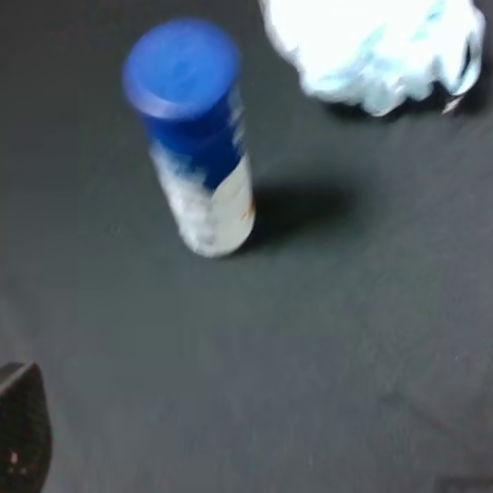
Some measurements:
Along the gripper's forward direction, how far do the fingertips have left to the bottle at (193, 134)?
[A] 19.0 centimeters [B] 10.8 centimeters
[A] 19.0 centimeters
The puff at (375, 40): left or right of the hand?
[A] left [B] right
[B] right
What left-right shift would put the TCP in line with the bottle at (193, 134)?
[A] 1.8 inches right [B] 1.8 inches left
[B] 1.8 inches left
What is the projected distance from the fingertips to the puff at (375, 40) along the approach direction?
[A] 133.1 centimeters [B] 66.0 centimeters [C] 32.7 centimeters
[C] 32.7 centimeters
